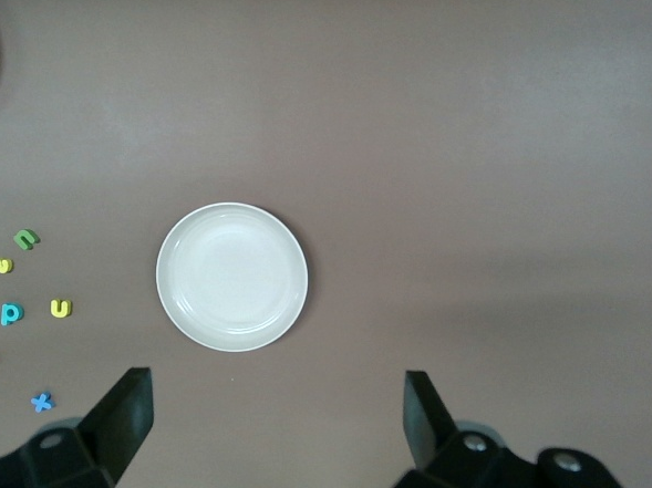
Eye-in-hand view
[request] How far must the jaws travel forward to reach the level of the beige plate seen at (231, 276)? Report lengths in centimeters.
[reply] 40.8
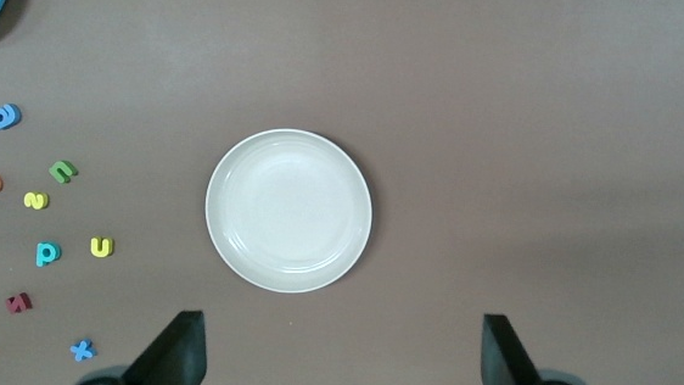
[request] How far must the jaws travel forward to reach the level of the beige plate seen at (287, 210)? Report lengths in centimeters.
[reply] 40.9
